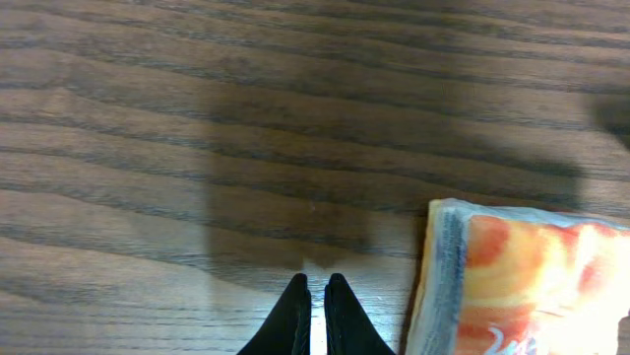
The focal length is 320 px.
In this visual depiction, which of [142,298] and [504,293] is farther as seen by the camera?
[142,298]

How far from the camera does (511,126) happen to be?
0.334ft

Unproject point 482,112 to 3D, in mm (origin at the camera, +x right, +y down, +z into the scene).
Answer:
(52, -21, 101)

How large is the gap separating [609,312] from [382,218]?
66 millimetres

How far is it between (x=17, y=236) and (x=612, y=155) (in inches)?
7.74

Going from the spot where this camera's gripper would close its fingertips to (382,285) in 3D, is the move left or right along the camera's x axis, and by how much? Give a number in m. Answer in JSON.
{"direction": "right", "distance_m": 0.023}

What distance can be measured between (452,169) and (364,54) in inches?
1.80

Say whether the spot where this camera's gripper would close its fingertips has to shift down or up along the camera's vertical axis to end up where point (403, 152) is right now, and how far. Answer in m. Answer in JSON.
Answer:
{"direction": "up", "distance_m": 0.042}

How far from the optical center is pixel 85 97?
9.8 centimetres

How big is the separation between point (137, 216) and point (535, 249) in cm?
11.8

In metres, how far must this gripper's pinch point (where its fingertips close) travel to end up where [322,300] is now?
0.01

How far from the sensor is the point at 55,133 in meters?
0.10

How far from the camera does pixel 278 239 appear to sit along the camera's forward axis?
0.10 metres

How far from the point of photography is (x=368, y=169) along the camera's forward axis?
0.10 m

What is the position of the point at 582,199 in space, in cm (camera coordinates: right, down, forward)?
(8.8, 0.7, 10.5)

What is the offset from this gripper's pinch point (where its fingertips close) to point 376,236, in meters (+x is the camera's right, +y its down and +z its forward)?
(0.020, -0.015, 0.010)

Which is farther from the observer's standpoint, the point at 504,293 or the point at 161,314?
the point at 161,314

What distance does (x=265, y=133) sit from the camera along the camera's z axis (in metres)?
0.10

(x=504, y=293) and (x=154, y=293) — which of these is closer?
(x=504, y=293)

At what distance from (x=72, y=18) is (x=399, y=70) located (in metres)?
0.10

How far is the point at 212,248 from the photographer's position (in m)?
0.10

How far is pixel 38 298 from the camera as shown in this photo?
4.19 inches

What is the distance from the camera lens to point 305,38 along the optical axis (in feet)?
0.32

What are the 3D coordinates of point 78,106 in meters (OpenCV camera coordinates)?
(-0.075, -0.022, 0.099)
